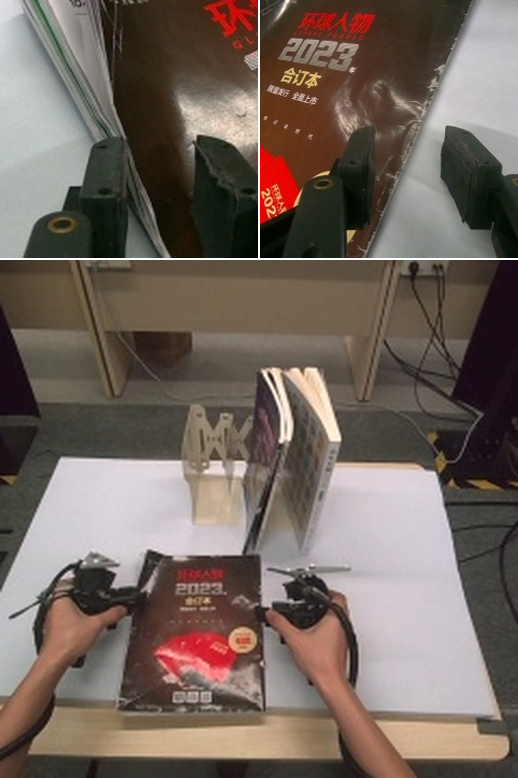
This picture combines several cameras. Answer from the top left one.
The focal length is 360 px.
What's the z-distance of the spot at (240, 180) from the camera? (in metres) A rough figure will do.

About 0.08m.

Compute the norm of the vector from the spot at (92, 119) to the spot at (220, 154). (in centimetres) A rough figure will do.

roughly 4cm

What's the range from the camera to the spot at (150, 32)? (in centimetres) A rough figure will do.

13cm.

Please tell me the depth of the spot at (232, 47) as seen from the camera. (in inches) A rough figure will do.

5in, roughly.

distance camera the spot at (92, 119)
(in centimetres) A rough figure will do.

11cm from the camera.

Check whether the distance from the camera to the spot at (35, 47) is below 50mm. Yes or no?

No.

